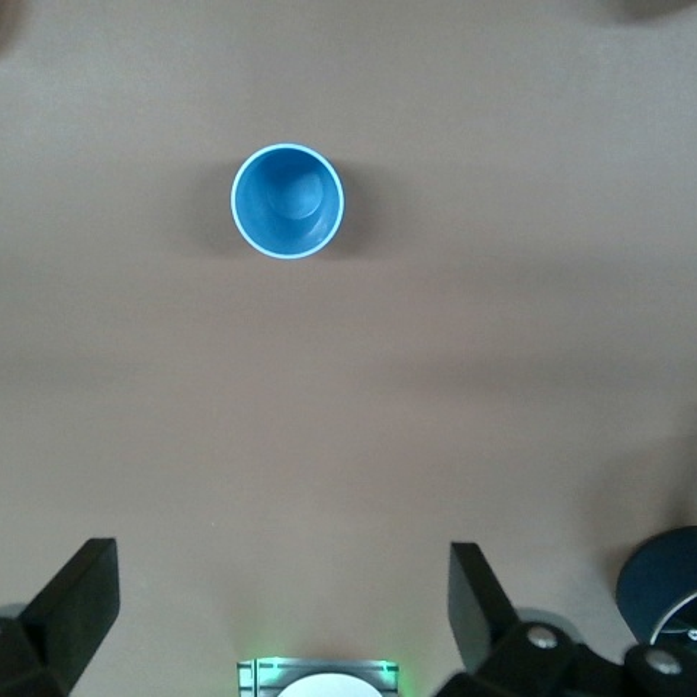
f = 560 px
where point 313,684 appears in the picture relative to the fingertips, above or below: Below.
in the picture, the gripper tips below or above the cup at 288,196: Below.
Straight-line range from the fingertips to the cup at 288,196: 377 mm.
